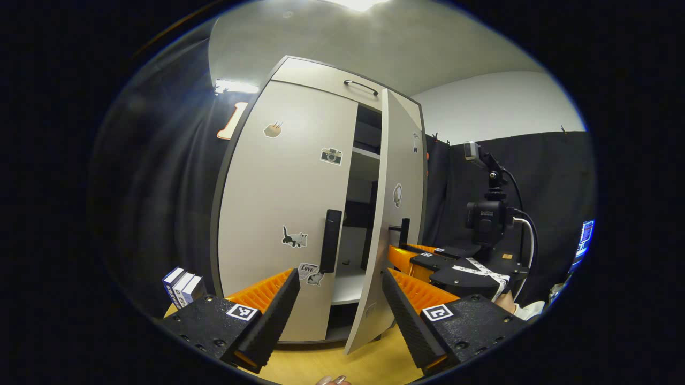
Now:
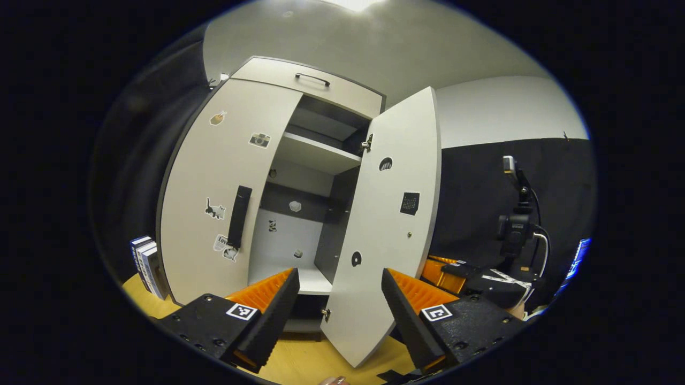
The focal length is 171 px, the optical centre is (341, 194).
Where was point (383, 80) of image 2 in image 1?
[390, 79]
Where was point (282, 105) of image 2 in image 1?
[342, 116]
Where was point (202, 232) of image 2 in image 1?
[279, 264]
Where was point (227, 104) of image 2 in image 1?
[279, 111]
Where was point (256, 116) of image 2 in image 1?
[319, 128]
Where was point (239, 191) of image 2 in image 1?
[328, 216]
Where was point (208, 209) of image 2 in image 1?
[287, 239]
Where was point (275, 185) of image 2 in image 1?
hidden
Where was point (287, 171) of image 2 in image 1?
hidden
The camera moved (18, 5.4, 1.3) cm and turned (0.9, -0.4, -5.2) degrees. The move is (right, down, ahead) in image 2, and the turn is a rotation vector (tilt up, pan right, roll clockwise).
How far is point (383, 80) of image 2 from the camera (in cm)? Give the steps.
In image 1: (390, 79)
Lens distortion: too large to triangulate
Depth by eye ~ 142.7 cm
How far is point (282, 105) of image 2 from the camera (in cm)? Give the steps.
In image 1: (342, 116)
Lens distortion: too large to triangulate
Depth by eye ~ 37.3 cm
